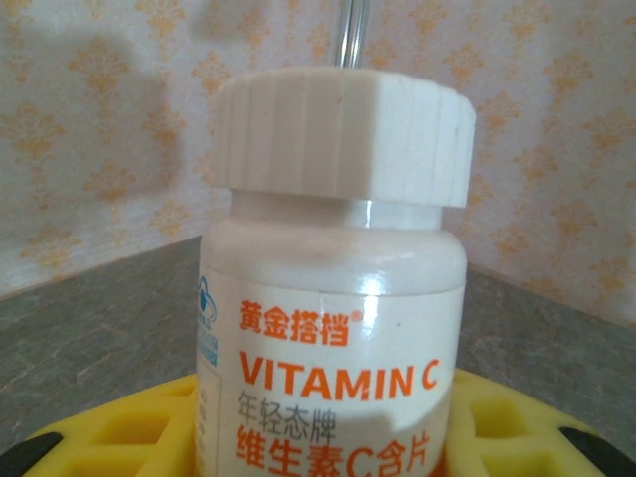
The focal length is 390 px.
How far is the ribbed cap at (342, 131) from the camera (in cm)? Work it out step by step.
Real span ≈ 1.5 cm
Edges: (337, 197), (348, 69)
Apparent span = sqrt((348 - 337)^2 + (197 - 69)^2) = 128 px
Depth = focal length * real span / apparent span = 390 * 1.5 / 128 = 4.6 cm
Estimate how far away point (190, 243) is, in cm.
55.0
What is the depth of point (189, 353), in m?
0.351
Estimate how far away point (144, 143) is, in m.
0.467
